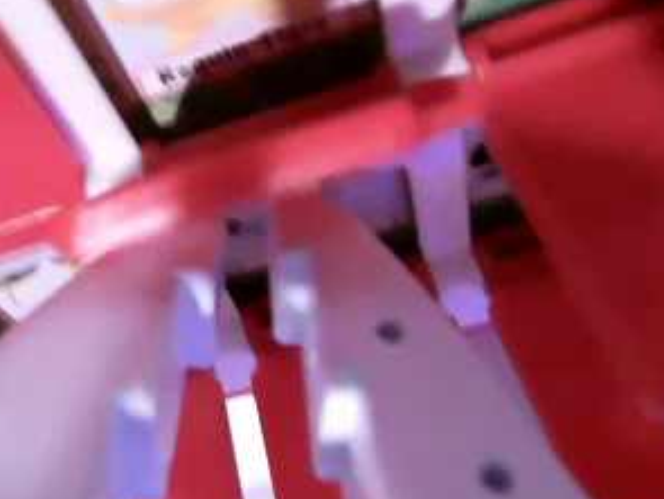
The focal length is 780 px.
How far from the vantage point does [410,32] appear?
0.227 feet

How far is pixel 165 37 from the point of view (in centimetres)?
6.8

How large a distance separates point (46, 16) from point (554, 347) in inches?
2.88

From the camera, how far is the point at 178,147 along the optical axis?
0.07 m

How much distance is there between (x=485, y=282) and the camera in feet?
0.36

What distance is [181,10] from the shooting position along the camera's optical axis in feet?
0.22

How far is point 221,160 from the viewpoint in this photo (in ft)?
0.24

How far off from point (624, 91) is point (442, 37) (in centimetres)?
1.5

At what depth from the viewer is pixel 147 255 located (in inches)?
2.87

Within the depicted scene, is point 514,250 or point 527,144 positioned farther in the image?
point 514,250

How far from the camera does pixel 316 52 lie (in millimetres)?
75

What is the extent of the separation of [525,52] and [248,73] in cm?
2.5

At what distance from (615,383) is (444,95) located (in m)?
0.04

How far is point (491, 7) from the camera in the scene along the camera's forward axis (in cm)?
7.6

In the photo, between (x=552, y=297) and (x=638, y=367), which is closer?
(x=638, y=367)

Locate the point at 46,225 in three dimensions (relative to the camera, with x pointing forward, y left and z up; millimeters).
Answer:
(74, 28, 2)

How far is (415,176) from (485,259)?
0.077 ft

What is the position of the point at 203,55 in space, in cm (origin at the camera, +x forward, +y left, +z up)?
(7.1, 1.2, 1.8)

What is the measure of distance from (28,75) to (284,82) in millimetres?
27

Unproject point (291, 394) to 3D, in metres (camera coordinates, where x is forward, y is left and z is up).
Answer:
(0.103, 0.005, -0.018)

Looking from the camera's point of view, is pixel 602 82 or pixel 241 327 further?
pixel 241 327
